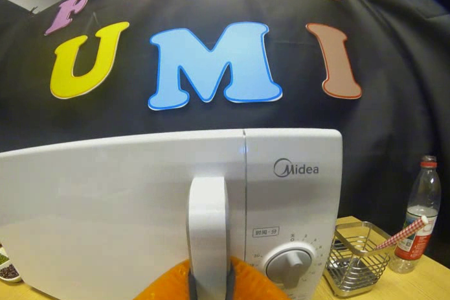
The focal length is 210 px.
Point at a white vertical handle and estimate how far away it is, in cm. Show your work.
Pixel: (208, 239)
Edge pixels: (189, 254), (229, 254)
Span in pixels = 229 - 189 = 40 px
True span ≈ 2.2 cm
Depth = focal length · true span / span in pixels = 210 · 2.2 / 40 = 11.6 cm
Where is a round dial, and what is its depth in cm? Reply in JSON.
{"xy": [288, 265], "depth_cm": 13.3}
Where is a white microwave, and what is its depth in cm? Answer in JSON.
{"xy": [102, 219], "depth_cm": 14.2}
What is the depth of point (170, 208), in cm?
13.8
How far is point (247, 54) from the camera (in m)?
0.464
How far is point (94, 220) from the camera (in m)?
0.143
